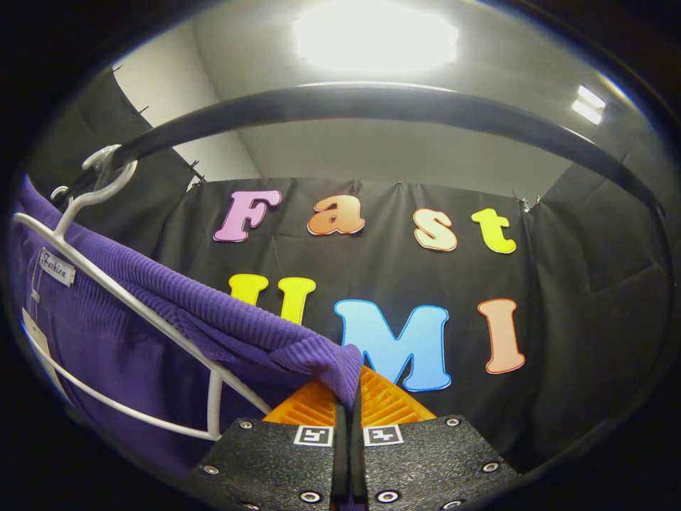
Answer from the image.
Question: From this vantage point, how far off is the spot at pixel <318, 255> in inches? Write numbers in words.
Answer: thirty-two inches

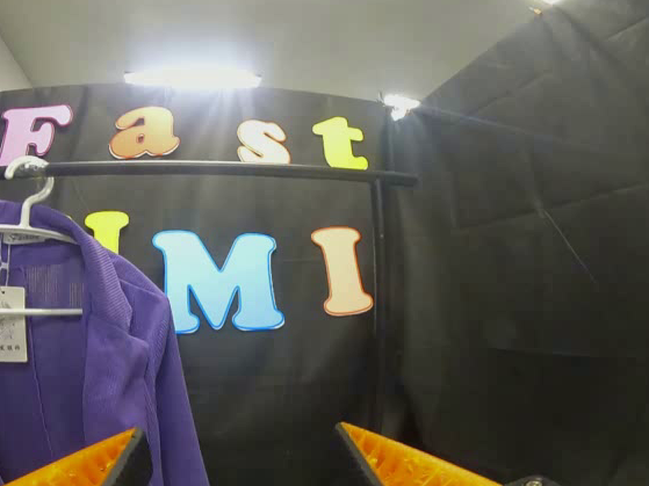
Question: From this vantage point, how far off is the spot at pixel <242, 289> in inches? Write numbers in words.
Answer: thirty-nine inches

